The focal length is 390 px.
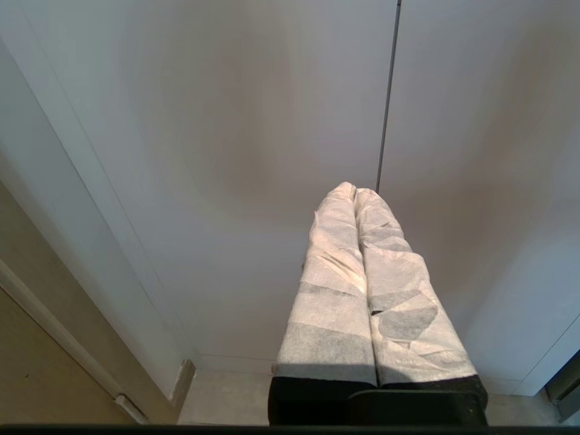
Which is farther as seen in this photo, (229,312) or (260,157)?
(229,312)

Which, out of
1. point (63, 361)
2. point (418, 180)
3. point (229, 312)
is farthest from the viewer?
point (229, 312)

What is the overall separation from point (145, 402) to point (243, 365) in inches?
11.18

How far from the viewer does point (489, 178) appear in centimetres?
58.3

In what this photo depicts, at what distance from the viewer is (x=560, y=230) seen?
0.622m

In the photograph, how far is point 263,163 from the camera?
2.128 feet

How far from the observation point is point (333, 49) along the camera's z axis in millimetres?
500

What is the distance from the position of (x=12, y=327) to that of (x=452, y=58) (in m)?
0.792

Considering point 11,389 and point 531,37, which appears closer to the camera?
point 531,37

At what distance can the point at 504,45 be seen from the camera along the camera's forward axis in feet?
1.486

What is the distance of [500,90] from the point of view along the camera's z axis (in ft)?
1.608

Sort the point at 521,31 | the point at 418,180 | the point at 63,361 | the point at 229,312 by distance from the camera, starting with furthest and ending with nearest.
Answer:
1. the point at 229,312
2. the point at 63,361
3. the point at 418,180
4. the point at 521,31

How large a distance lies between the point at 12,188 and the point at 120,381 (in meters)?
0.537

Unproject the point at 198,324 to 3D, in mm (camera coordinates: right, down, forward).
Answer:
(-246, 288, 1080)

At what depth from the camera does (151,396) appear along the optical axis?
3.612ft

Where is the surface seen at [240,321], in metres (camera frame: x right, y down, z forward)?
(-0.128, 0.269, 1.025)

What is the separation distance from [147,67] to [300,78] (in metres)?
0.218

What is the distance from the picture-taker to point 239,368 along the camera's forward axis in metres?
1.230

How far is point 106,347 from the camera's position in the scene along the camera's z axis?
2.912 feet

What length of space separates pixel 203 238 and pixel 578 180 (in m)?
0.663

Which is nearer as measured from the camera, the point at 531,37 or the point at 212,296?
the point at 531,37

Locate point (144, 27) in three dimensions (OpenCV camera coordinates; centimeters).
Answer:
(-18.9, -24.8, 53.1)

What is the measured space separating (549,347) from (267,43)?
883 mm
